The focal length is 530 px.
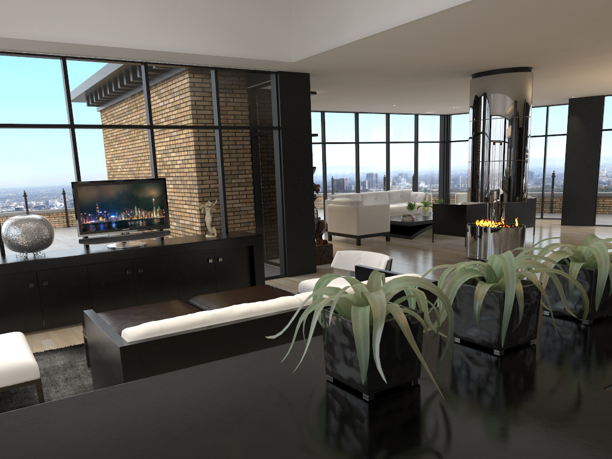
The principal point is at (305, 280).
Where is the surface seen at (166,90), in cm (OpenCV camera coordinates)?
(-164, -222, 619)

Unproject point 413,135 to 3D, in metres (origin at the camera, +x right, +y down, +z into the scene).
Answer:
(2.78, -3.75, 13.69)

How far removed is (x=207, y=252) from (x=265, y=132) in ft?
6.48

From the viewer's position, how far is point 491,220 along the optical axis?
7.90 metres

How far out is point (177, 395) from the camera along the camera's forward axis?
1.06 meters

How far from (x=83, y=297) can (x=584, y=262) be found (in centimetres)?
495

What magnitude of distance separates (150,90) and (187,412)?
19.3 ft

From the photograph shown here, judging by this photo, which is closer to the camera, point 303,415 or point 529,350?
point 303,415

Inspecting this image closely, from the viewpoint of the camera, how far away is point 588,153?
37.2ft

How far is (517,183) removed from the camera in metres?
7.56

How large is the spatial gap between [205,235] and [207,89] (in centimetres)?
179

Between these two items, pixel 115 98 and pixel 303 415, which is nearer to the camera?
pixel 303 415

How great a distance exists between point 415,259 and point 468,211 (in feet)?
5.64

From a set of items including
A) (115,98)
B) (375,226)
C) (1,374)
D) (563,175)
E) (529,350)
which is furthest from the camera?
(563,175)

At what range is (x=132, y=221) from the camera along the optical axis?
5736 millimetres

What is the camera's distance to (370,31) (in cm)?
513

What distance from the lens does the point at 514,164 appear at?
7.50 metres

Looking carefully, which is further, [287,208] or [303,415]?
[287,208]

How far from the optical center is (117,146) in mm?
5990

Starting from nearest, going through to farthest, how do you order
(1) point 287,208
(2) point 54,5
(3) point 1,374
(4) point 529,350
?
(4) point 529,350
(3) point 1,374
(2) point 54,5
(1) point 287,208

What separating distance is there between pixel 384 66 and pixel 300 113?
1239 mm

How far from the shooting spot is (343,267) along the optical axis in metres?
5.29

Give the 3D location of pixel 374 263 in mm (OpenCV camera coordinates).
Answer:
(655, -155, 5049)
